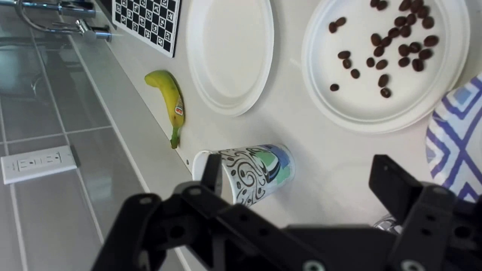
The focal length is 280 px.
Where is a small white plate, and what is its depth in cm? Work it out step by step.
Position in the image: (359, 101)
Endpoints: (303, 66), (463, 66)
Span in pixels = 463 - 303 = 160 px
Real span: about 14.4 cm
Distance = focal length * real span / span in pixels = 280 * 14.4 / 160 = 25.2 cm
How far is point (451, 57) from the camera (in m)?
0.210
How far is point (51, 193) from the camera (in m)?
0.494
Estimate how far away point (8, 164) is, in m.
0.511
